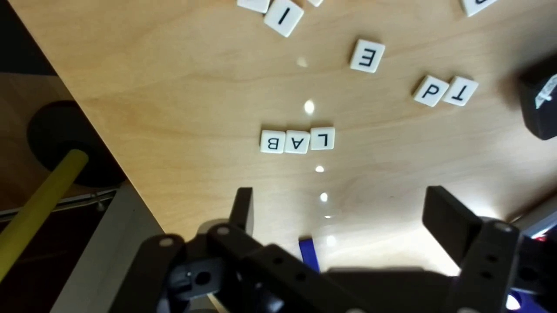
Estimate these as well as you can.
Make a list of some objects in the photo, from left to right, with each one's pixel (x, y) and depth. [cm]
yellow pole: [14, 238]; 85.4 cm
black round base: [58, 128]; 104.5 cm
white letter tile: [271, 141]; 24.7 cm
white letter tile: [283, 16]; 19.1 cm
white letter tile: [321, 138]; 24.7 cm
white letter tile: [367, 55]; 20.9 cm
white letter tile: [431, 89]; 22.6 cm
white letter tile: [461, 89]; 22.7 cm
black plastic object: [538, 84]; 20.4 cm

